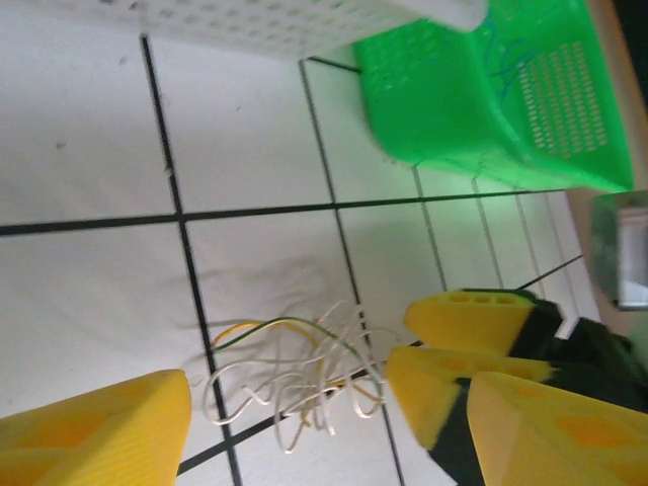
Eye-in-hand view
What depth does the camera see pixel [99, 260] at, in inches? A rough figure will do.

6 in

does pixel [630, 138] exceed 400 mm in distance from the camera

yes

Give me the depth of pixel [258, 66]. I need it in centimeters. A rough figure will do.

23 cm

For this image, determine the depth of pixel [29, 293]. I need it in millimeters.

135 mm

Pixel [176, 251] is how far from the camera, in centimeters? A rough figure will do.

17 cm

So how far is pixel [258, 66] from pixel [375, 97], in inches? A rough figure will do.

3 in

